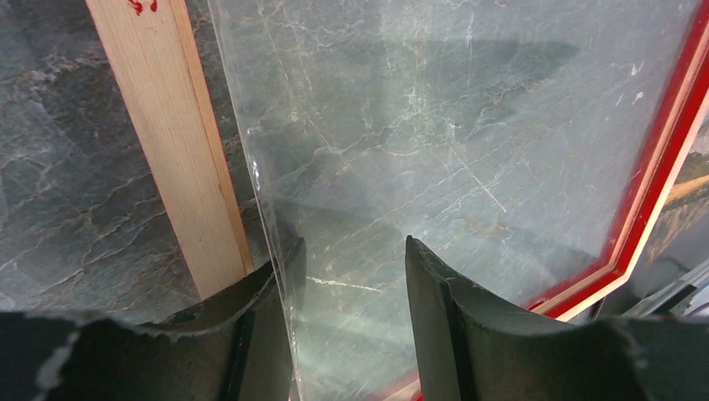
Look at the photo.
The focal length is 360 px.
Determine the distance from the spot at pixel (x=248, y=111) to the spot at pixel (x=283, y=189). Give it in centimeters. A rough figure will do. 3 centimetres
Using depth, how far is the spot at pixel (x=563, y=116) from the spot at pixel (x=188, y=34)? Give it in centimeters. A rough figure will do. 19 centimetres
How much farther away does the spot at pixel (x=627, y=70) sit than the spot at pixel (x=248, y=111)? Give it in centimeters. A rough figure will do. 10 centimetres
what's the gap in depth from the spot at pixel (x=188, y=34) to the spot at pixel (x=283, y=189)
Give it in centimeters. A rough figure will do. 4 centimetres
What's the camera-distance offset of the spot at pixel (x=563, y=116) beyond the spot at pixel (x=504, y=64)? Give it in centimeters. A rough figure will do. 4 centimetres
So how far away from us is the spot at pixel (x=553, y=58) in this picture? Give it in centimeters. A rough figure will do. 18 centimetres
